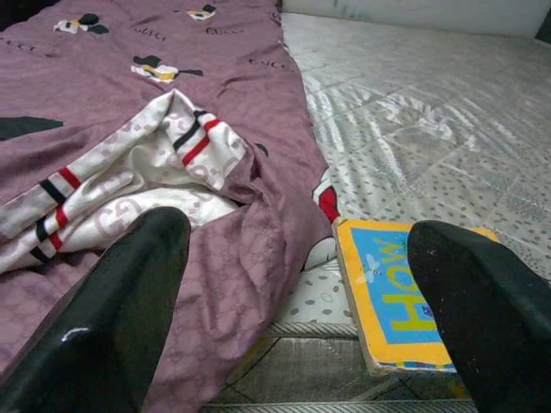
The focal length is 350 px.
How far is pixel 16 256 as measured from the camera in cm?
26.7

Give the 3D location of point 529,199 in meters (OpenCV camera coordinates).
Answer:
(0.351, -0.007, 0.478)

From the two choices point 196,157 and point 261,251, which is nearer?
point 261,251

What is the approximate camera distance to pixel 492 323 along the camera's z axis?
0.216ft

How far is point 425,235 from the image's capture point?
9.3cm

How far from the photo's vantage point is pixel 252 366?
0.279m

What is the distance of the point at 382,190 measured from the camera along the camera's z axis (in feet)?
1.491

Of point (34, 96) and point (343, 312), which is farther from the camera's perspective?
point (34, 96)

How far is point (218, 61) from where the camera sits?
715 millimetres

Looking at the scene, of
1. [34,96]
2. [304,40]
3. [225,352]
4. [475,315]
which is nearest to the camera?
[475,315]

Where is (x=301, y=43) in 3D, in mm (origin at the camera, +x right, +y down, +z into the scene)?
(74, -462, 1000)

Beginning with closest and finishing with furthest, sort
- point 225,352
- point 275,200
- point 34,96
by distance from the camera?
point 225,352 → point 275,200 → point 34,96

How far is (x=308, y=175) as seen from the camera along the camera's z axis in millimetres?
413

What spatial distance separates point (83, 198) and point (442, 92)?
0.791 m

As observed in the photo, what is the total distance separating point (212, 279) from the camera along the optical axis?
0.265 m

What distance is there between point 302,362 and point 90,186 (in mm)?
231

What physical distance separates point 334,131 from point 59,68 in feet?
1.606

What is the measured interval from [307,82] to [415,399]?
62.4 centimetres

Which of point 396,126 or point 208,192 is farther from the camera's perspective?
point 396,126

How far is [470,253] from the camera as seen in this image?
0.074 m

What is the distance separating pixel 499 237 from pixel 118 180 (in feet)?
1.375

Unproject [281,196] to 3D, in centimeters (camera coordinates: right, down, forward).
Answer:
(0.4, -0.6, 28.6)

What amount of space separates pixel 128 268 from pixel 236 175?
25.4 cm
